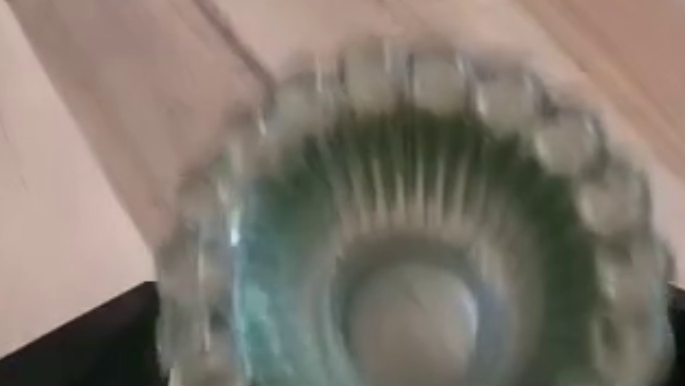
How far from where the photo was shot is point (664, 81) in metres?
0.156

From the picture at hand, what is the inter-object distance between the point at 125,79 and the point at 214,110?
0.96 inches

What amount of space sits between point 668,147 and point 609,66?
23 millimetres

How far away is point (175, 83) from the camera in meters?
0.168

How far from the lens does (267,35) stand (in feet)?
0.558

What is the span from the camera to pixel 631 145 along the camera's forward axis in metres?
0.152

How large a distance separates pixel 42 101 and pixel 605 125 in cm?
13.1

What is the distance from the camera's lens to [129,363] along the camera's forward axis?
8.8 cm

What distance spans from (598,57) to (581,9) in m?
0.013

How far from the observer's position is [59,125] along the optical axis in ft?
0.548

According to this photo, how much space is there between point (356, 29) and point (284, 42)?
0.018m

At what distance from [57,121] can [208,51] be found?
0.039 meters

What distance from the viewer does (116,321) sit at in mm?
89

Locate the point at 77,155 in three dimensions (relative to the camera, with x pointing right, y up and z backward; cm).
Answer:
(-6.1, 0.9, -16.4)

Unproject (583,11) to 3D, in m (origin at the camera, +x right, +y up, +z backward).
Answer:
(0.057, 0.043, -0.164)

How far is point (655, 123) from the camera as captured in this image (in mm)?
153

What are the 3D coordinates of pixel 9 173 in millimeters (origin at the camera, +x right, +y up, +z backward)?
(-77, 5, -164)

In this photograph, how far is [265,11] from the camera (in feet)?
0.566
